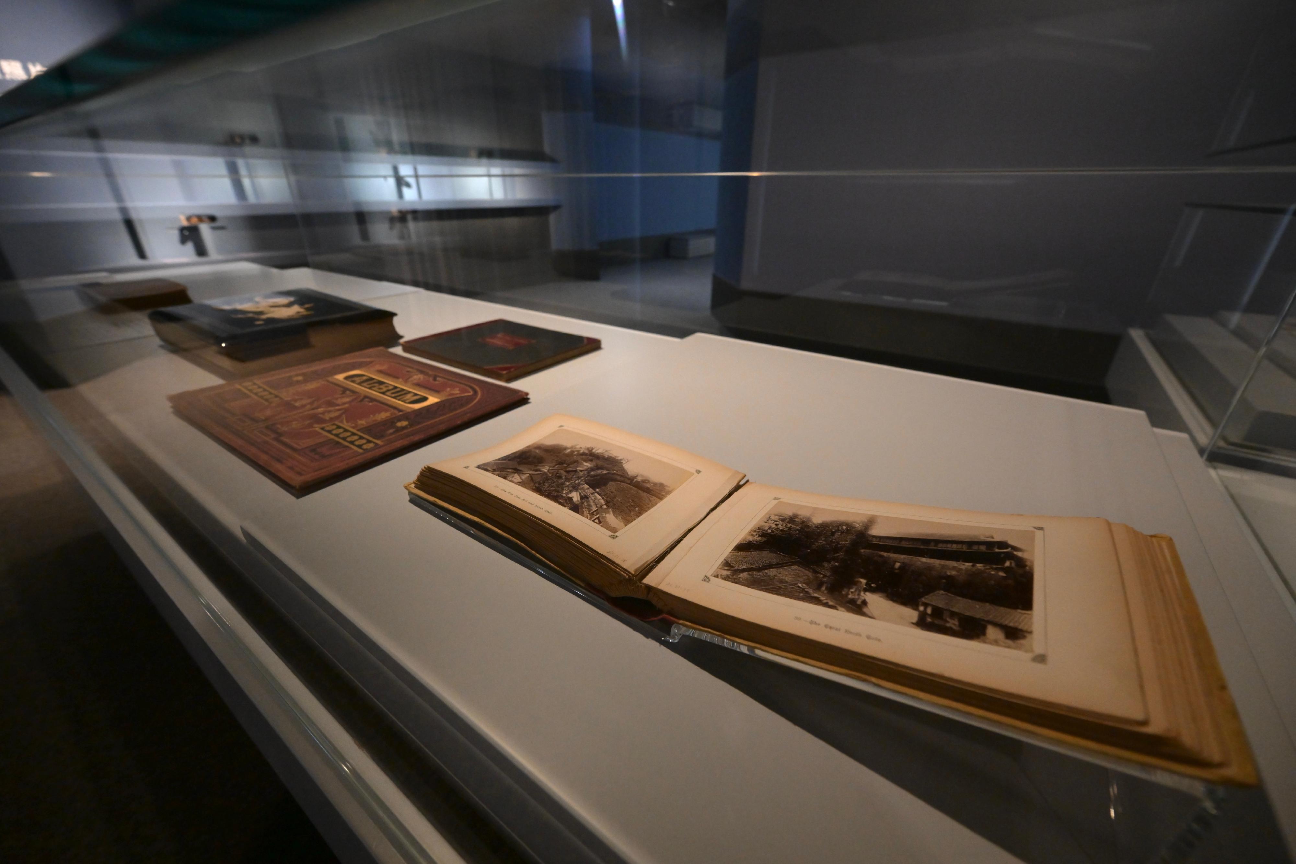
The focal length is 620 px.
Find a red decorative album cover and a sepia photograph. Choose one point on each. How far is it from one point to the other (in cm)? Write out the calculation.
Red decorative album cover: pixel (339, 413), depth ≈ 74.0 cm
Sepia photograph: pixel (896, 571), depth ≈ 41.6 cm
Difference across the image ≈ 55.0 cm
Depth difference = 74.0 - 41.6 = 32.4 cm
Straight-line distance = √(difference across the image² + depth difference²) = √(55.0² + 32.4²) = 63.8 cm
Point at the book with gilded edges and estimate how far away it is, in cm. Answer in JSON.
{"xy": [873, 590], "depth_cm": 39.9}
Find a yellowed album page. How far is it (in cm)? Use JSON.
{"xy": [924, 592], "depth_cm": 39.4}
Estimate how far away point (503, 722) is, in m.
0.374
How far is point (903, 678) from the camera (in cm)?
33.5
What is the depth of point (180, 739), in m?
0.854
